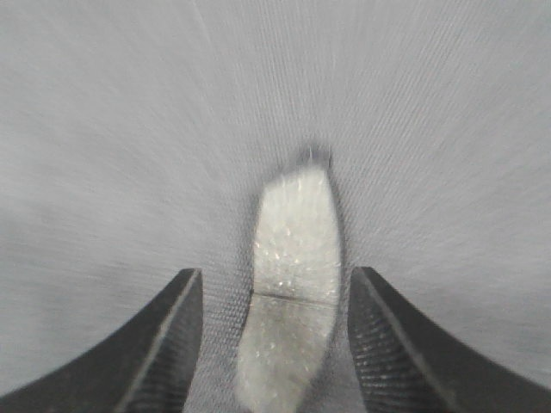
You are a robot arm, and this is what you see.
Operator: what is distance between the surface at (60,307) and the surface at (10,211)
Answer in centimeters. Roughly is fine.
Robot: Approximately 5cm.
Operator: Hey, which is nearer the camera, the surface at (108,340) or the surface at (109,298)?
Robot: The surface at (108,340).
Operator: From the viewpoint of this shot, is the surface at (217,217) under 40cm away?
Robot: Yes.
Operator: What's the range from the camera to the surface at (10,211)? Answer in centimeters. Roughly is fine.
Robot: Approximately 20cm.
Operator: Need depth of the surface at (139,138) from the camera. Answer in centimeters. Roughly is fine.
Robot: Approximately 19cm.
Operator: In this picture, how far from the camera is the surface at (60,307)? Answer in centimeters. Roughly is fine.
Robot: Approximately 20cm.
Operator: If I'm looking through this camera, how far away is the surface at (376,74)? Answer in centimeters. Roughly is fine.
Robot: Approximately 17cm.
